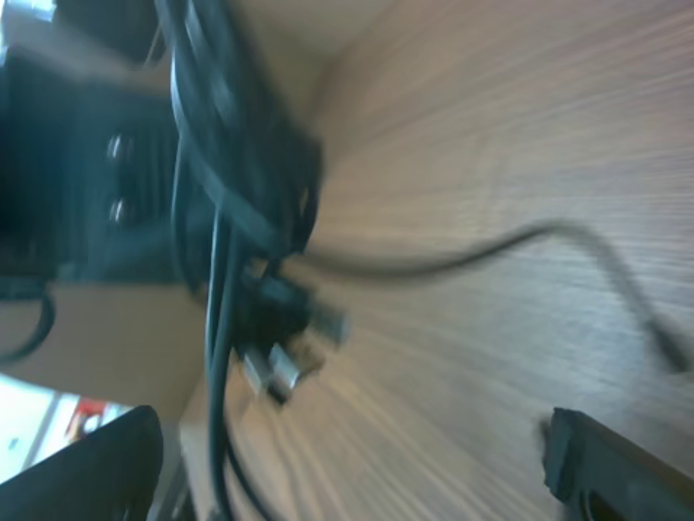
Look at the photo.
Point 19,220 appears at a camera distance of 14.4 cm.
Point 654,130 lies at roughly 24.2 cm from the camera.
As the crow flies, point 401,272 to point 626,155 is 20.3 cm.
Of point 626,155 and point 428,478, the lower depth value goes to point 626,155.
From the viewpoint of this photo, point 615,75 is 27.9 cm away.
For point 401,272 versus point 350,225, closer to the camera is point 401,272.
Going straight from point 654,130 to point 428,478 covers 23.9 cm.
